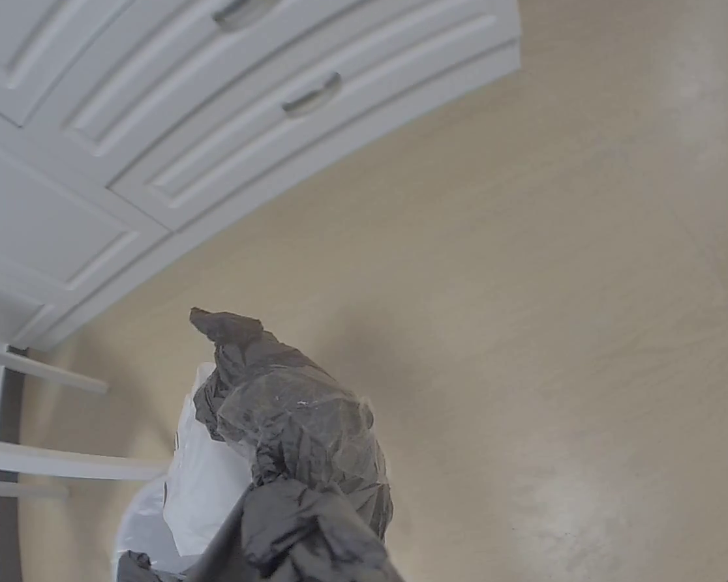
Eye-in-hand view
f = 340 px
Quick one: depth of point (551, 81)? [inches] No need to be exact.
Answer: 22 in
camera to point (549, 41) distance pls
[inches] No need to be exact.
Answer: 24 in
how far between point (221, 238) and point (551, 81)
[inches] No need to be exact.
Answer: 30 in
Can you see whether point (221, 238) or point (461, 170) is farther from the camera?
Answer: Point (221, 238)
does the camera sit more than 9 in from point (13, 287)
Answer: Yes
Does the camera see point (19, 408) from a shorter distance than point (498, 208)?
Answer: No
